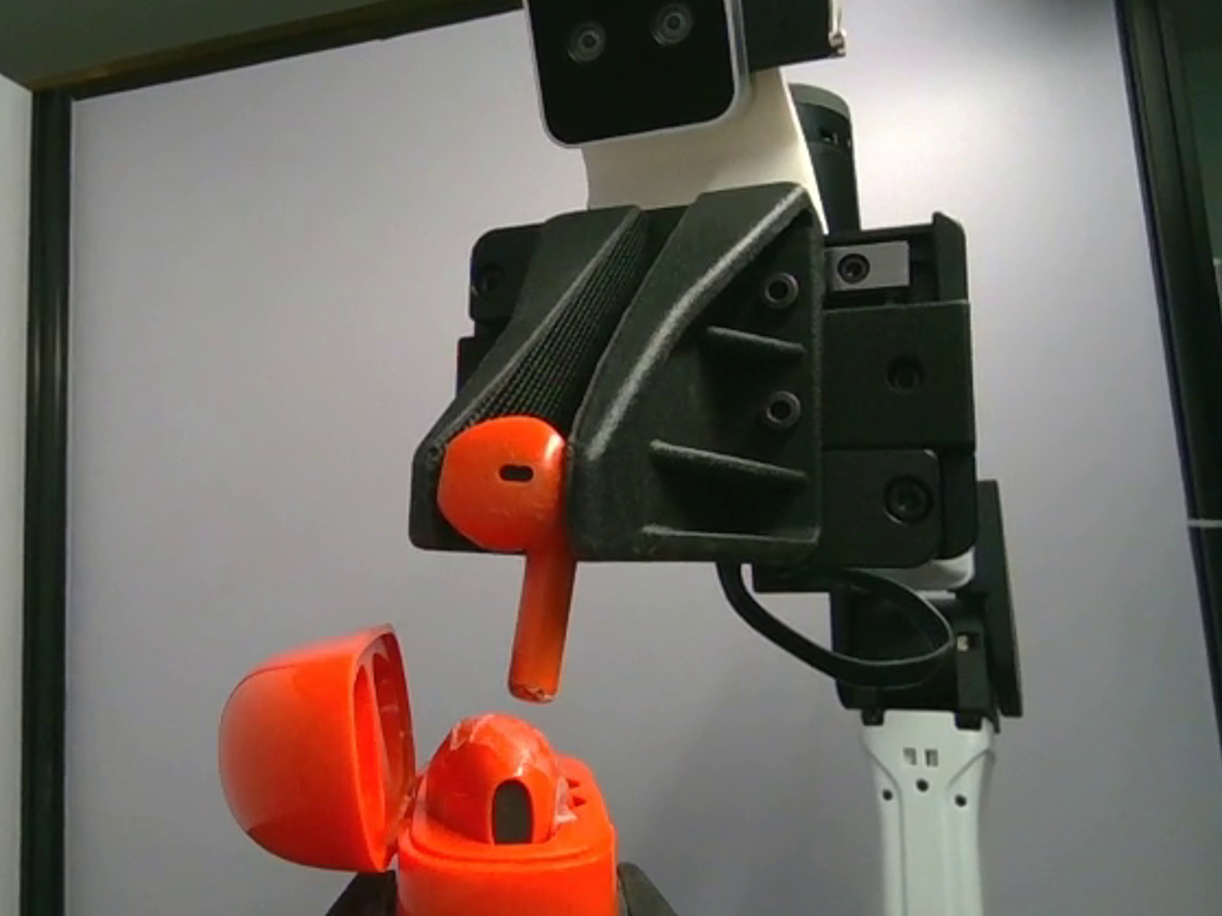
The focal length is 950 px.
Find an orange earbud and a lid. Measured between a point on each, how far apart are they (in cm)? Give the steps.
Orange earbud: at (499, 473), depth ≈ 10.5 cm
Lid: at (320, 713), depth ≈ 8.5 cm
Gap across the image ≈ 2.6 cm
Depth gap = 10.5 - 8.5 = 2.0 cm
Straight-line distance = sqrt(gap across the image^2 + depth gap^2) = sqrt(2.6^2 + 2.0^2) = 3.3 cm
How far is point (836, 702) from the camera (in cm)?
75.1
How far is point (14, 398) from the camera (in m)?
0.961
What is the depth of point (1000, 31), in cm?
77.0
